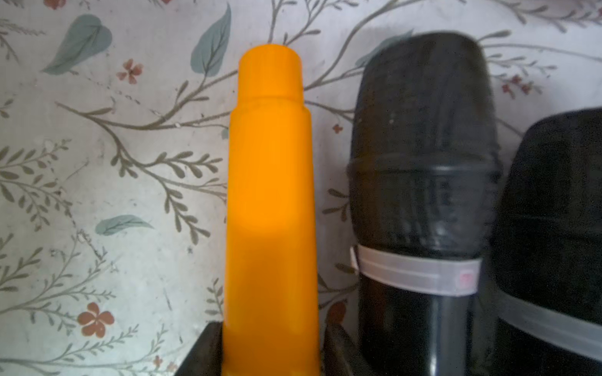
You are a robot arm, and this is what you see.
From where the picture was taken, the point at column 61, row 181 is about 103 mm away.
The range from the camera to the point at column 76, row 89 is 107 mm.
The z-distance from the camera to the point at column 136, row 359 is 101 mm.
